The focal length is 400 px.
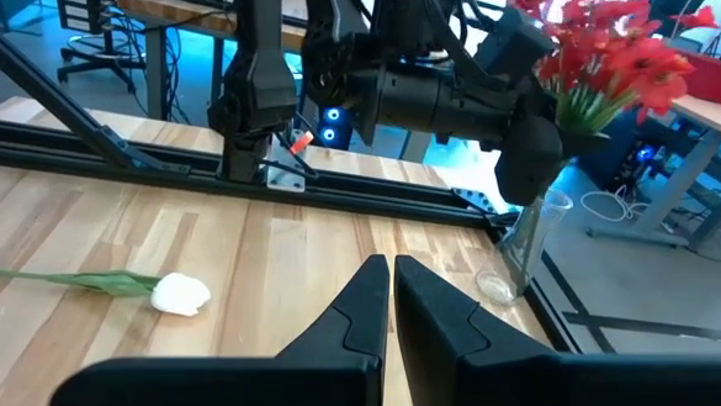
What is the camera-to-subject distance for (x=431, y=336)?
0.231ft

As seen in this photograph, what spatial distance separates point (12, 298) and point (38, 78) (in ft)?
0.775

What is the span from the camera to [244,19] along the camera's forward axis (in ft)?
1.389

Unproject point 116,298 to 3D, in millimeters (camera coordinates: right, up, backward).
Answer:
(-220, -86, -358)

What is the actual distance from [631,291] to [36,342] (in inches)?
96.14

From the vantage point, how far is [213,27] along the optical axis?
134.9cm

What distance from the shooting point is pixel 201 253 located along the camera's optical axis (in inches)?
16.87

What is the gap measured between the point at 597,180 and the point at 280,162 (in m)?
3.256

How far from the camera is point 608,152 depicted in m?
3.096

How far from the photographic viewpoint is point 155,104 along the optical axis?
1.558m

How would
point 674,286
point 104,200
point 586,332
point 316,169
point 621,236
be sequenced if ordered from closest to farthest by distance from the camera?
point 104,200
point 316,169
point 586,332
point 674,286
point 621,236

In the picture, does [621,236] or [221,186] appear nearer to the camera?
[221,186]

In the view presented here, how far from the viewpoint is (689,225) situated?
2730mm

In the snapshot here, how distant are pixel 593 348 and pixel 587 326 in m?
0.133

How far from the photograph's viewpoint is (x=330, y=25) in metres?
0.359

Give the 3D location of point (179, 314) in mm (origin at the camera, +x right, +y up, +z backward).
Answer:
(-164, -100, -360)

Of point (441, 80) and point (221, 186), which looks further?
point (221, 186)
